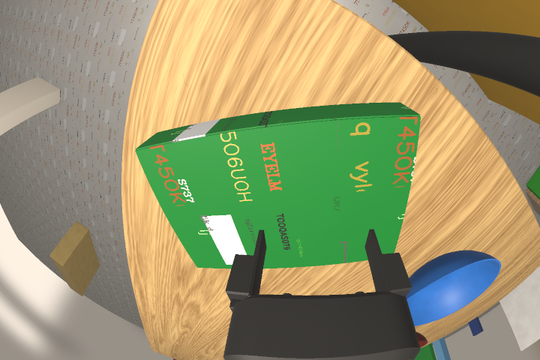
need to line the fingers up with the book, which way, left or right? Answer: The side of the gripper that the book is on is the left.
Which way to the bowl at column 450, row 286 from the tool tip, left or right? Answer: For alignment with the bowl at column 450, row 286, the direction of travel is right.
Robot, how far forward along the approach axis is the bowl at column 450, row 286 from your fingertips in metres? Answer: The approach-axis offset between the TCP and the bowl at column 450, row 286 is 0.044m.
